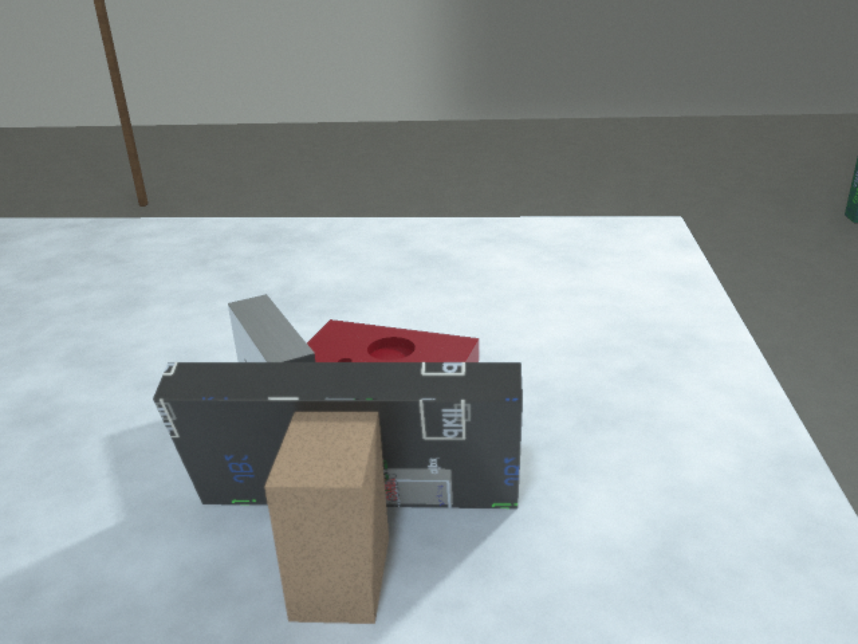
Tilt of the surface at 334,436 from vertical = 90°
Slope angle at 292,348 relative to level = 0°
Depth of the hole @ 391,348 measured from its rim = 0.8 centimetres
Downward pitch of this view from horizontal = 27°
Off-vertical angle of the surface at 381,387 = 73°
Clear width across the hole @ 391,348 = 3.4 centimetres
